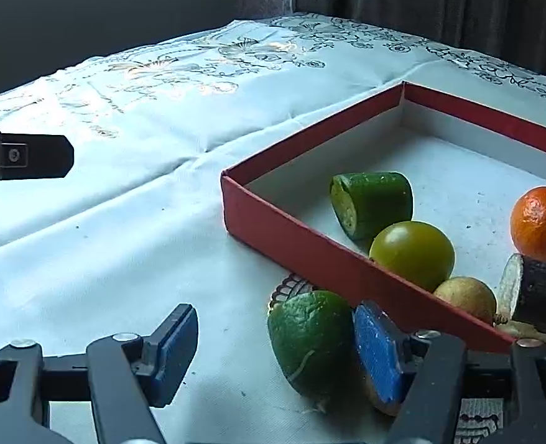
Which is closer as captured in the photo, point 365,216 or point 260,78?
point 365,216

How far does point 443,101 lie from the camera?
1.029ft

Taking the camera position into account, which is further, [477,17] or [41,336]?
[477,17]

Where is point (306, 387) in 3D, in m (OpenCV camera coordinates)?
(0.011, 0.056, 0.151)

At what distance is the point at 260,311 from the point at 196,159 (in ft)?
0.452

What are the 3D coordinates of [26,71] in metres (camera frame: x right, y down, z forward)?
(-0.483, -0.288, 0.786)

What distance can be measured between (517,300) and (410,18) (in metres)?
0.751

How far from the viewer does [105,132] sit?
0.336 m

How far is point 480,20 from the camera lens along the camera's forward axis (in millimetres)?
826

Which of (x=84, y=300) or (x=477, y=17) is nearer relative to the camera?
(x=84, y=300)

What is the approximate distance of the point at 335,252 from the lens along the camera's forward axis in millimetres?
181

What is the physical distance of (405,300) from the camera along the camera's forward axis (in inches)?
6.46

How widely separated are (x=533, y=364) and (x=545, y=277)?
9.9cm

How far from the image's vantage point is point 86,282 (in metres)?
0.206

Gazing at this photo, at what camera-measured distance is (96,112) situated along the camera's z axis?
1.203 feet

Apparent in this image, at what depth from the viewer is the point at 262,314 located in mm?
196

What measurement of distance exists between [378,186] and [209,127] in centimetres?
16.5

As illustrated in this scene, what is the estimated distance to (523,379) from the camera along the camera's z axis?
0.237ft

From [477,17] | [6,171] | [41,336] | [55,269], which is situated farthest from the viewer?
[477,17]

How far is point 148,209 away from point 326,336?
0.474 ft

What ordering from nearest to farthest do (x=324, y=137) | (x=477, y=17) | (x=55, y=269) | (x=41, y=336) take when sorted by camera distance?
(x=41, y=336) < (x=55, y=269) < (x=324, y=137) < (x=477, y=17)

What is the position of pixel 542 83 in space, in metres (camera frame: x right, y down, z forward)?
(0.313, -0.158, 0.459)

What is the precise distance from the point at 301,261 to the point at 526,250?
110 mm
